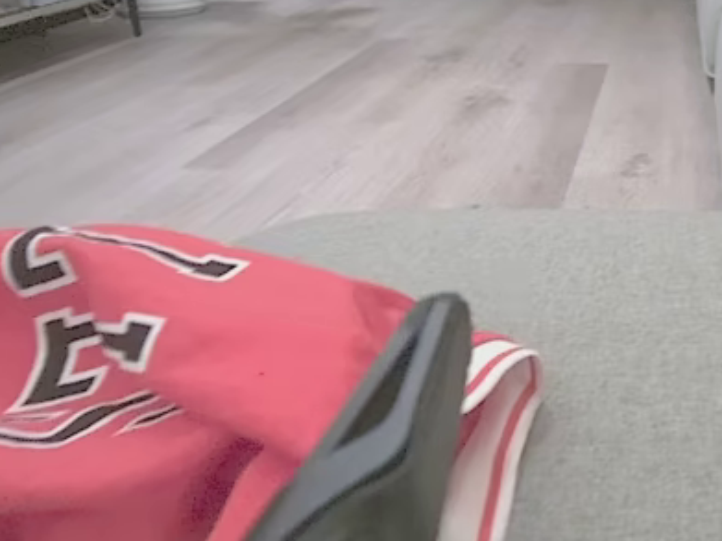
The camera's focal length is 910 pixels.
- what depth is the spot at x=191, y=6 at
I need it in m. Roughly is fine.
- The spot at x=191, y=6 sits about 3.4 meters away.
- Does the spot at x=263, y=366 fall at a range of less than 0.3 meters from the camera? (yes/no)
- yes
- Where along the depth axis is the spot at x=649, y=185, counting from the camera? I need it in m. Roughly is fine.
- Approximately 1.5 meters.
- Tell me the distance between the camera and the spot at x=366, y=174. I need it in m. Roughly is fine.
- Maybe 1.7 meters.
